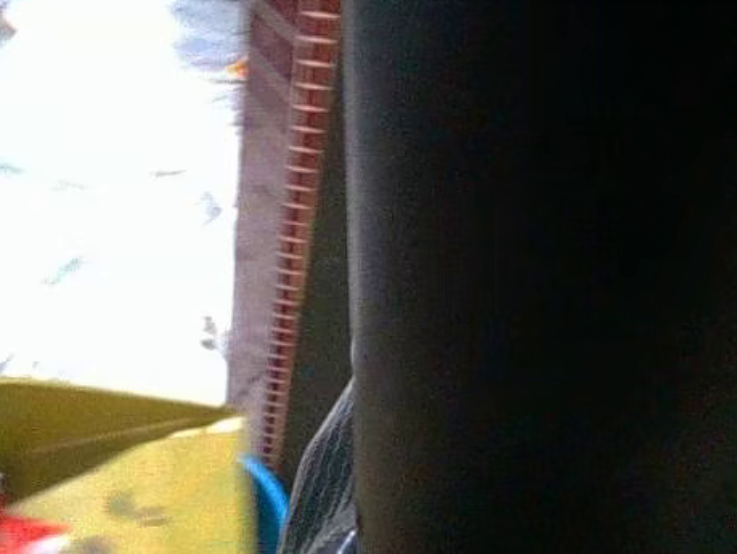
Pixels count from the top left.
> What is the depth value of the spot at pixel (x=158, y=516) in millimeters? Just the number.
596
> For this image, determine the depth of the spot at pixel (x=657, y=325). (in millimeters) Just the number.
58
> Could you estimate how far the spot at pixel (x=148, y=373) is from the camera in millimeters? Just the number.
1059
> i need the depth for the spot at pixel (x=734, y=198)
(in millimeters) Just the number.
52
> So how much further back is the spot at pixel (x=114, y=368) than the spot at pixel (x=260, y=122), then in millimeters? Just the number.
454
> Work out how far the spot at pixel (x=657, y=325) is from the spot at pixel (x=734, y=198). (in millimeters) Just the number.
13
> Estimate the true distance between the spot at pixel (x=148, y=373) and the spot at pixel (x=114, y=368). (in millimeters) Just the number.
53
